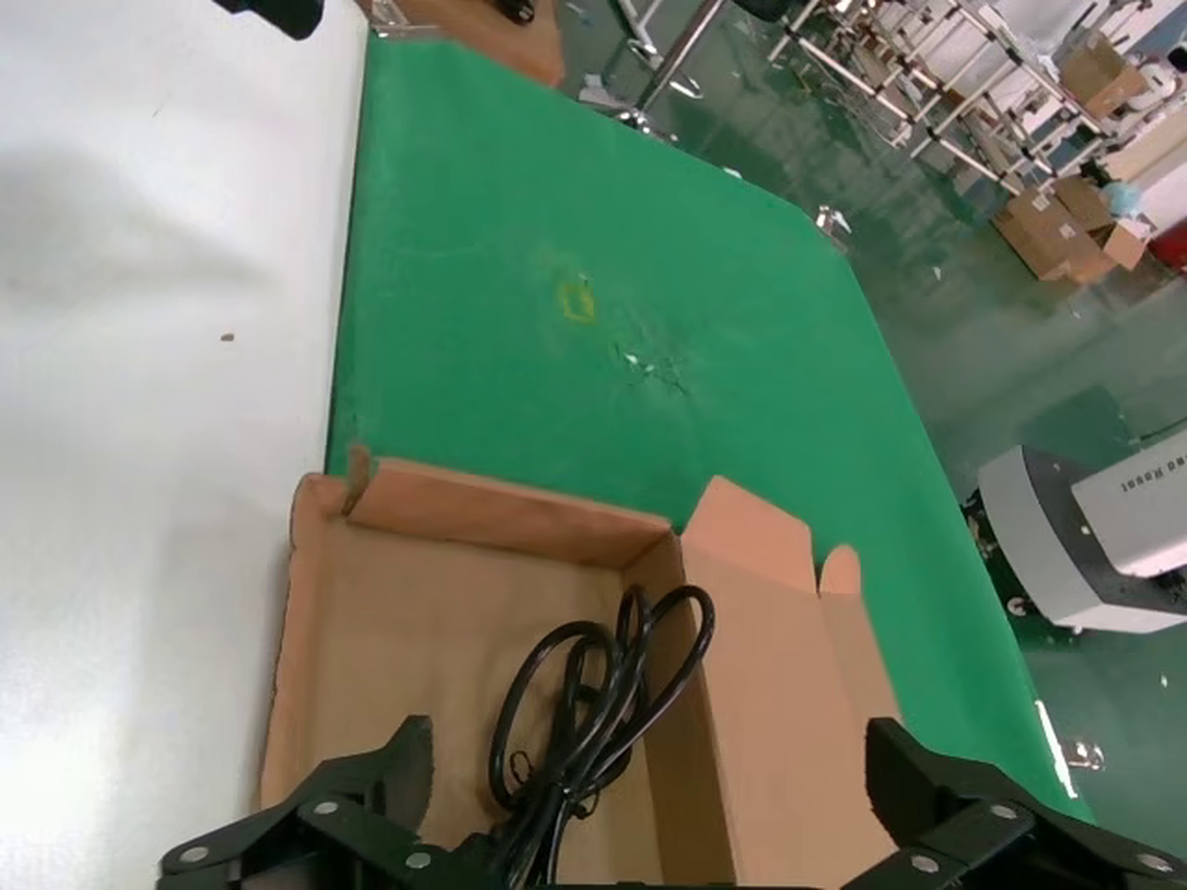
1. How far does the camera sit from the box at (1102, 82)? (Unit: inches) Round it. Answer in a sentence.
Seen from the camera, the box at (1102, 82) lies at a depth of 153 in.
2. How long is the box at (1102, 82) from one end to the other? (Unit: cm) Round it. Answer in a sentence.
At full length, the box at (1102, 82) measures close to 41 cm.
